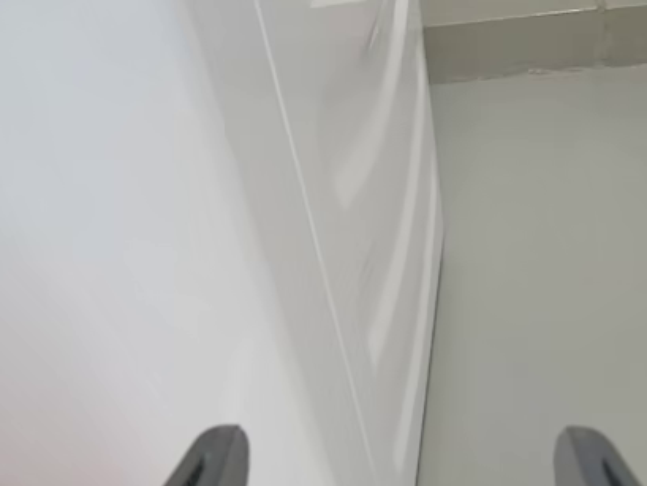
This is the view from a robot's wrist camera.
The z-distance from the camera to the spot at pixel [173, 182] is 217 mm.
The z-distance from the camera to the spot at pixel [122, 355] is 265 mm.
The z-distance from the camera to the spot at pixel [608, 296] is 586 mm.
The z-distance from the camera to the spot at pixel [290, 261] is 254 mm.
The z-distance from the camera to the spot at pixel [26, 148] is 220 mm.
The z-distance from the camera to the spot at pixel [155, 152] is 213 mm.
